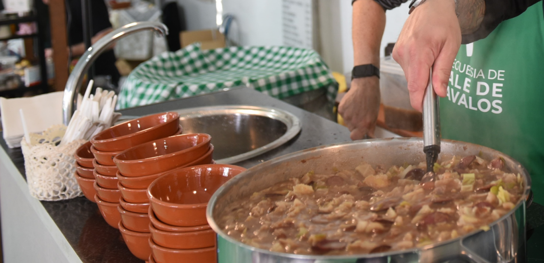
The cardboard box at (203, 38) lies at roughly 170.5 in from the camera.
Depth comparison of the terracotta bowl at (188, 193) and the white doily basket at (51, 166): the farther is the white doily basket.
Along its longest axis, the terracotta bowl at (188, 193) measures 5.1 in.
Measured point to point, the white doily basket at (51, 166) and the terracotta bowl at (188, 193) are 14.3 in apart.
